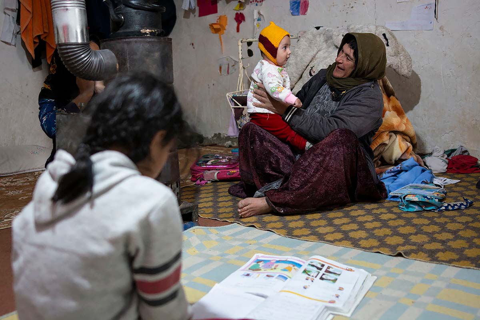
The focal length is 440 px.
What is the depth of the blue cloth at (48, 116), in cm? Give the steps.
Edges: (49, 98), (49, 138)
Physical span ≈ 22.9 cm
Span in pixels = 138 - 98 = 40 px
Distance from the camera = focal length × physical span / span in pixels = 440 × 22.9 / 40 = 251.9 cm
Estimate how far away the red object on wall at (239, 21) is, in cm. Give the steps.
Edges: (235, 12), (239, 32)
Physical span ≈ 20.8 cm
Span in pixels = √((239 - 235)² + (32 - 12)²) = 20 px
Distance from the camera = focal length × physical span / span in pixels = 440 × 20.8 / 20 = 457.6 cm
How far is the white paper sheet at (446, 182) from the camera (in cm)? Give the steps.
Edges: (433, 178), (458, 182)
Physical span ≈ 17.2 cm
Span in pixels = √((458 - 433)² + (182 - 178)²) = 25 px
Distance from the camera = focal length × physical span / span in pixels = 440 × 17.2 / 25 = 302.7 cm
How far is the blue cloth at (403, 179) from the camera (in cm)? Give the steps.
Edges: (387, 199), (433, 174)
Physical span ≈ 35.0 cm
Span in pixels = √((433 - 387)² + (199 - 174)²) = 52 px
Distance from the camera = focal length × physical span / span in pixels = 440 × 35.0 / 52 = 296.2 cm
